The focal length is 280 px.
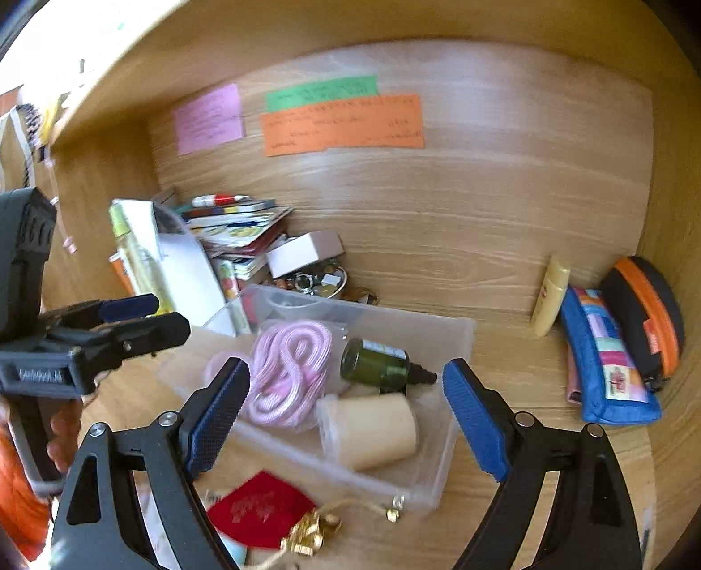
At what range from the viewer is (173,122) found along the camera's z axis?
33.4 cm

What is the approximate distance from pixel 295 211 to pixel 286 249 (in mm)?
78

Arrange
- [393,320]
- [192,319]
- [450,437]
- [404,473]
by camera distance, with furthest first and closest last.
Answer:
[192,319] > [393,320] > [404,473] > [450,437]

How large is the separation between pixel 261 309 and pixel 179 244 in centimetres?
13.9

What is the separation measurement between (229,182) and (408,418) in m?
0.395

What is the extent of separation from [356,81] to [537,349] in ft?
1.260

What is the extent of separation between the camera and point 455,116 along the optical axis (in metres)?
0.244

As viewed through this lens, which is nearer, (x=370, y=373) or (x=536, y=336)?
(x=370, y=373)

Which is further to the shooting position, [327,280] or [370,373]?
[327,280]

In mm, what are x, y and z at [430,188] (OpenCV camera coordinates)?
(94, -113, 300)

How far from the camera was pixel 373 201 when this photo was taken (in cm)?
33.1

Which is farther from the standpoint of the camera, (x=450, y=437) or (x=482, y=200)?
(x=482, y=200)

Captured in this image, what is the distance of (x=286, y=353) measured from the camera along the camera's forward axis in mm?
243

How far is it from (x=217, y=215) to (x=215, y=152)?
10.8 cm

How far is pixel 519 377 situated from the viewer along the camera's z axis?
0.252m

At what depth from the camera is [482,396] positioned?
79 mm

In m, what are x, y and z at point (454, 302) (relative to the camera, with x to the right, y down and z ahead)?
(0.145, 0.023, 0.366)

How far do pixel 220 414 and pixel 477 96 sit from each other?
13.25 inches

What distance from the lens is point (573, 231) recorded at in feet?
0.836

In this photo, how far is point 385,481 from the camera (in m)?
0.181

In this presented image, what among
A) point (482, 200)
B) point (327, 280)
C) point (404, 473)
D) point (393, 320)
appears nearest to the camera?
point (404, 473)

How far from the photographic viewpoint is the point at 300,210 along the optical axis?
36.9 centimetres

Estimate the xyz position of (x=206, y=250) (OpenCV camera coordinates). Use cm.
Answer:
(-17.8, -4.4, 30.7)
